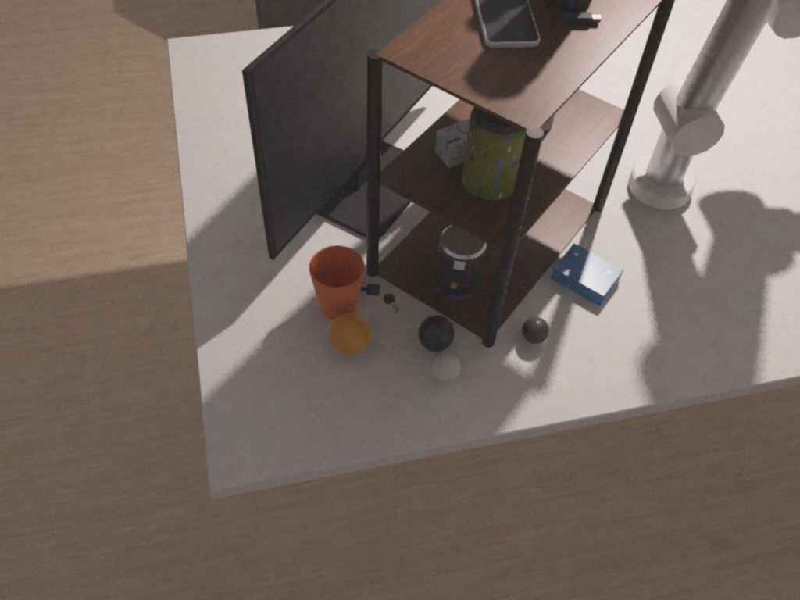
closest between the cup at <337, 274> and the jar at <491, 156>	The jar
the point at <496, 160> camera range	1.1 m
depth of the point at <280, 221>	1.2 m
